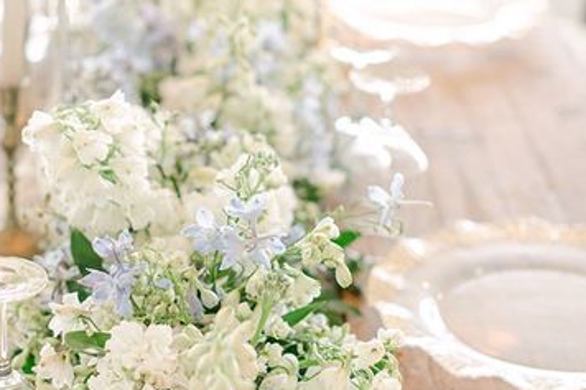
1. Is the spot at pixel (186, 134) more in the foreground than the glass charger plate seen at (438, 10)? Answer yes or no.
Yes.
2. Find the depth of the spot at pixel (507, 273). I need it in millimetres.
2527 millimetres.
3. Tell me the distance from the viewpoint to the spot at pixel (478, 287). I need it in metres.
2.499 metres.
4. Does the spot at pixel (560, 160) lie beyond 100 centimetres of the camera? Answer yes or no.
Yes.
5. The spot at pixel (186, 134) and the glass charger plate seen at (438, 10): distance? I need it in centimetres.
92.6 centimetres.
